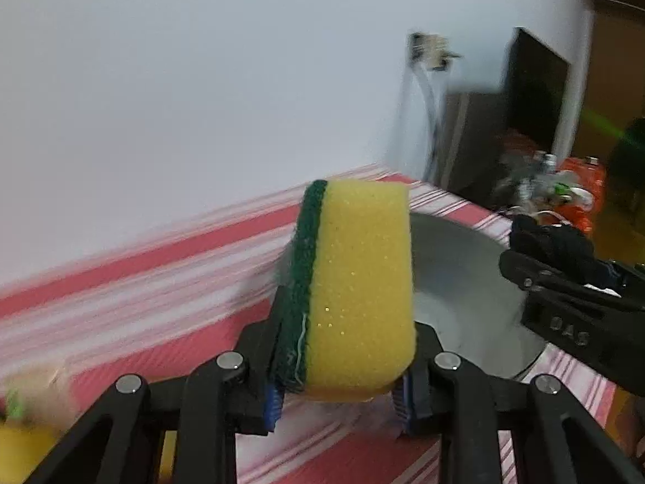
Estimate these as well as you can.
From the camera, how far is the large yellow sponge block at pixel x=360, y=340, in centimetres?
7.9 cm.

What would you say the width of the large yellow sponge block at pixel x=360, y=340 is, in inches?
1.0 in.

